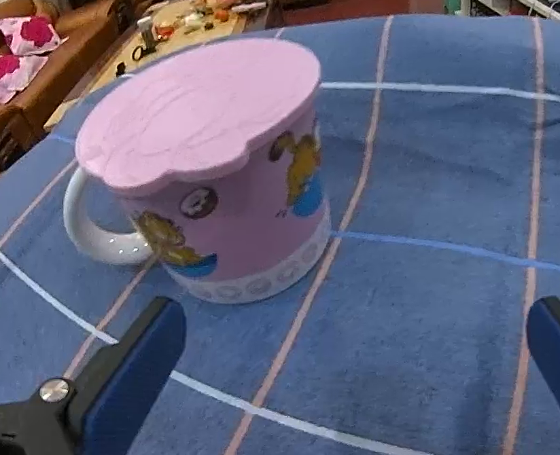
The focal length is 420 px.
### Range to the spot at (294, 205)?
0.156 m

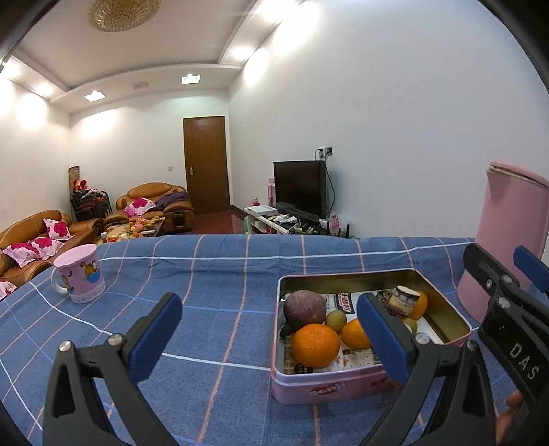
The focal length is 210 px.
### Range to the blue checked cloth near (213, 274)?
0.318 m

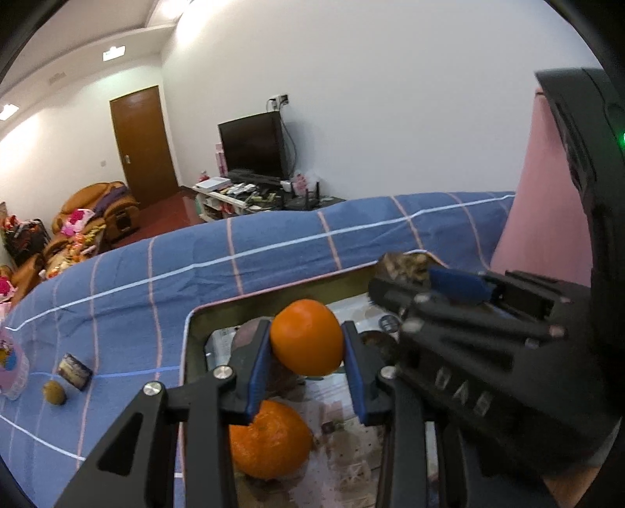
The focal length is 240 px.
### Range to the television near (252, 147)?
1.472 m

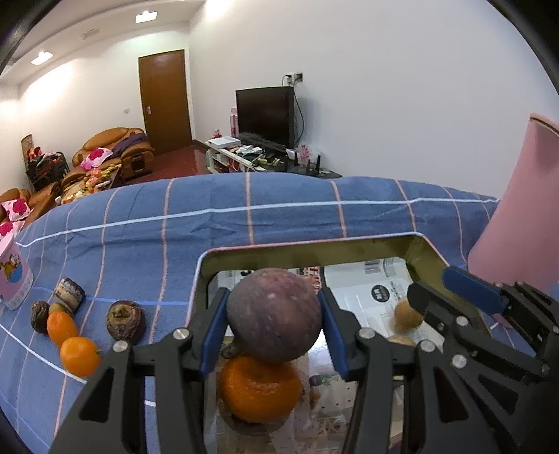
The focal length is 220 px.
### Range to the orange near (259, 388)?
0.088 m

